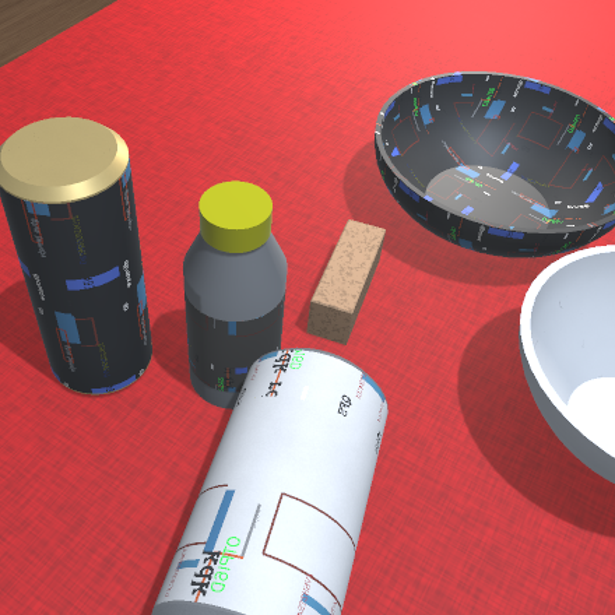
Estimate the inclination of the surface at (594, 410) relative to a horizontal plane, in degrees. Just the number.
0

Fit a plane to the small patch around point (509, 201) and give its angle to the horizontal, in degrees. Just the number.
0

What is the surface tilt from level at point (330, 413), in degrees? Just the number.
18

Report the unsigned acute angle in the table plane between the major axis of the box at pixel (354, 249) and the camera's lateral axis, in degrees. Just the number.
71

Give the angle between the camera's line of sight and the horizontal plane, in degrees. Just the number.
48

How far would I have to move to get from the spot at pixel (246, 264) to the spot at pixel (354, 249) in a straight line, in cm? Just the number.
12

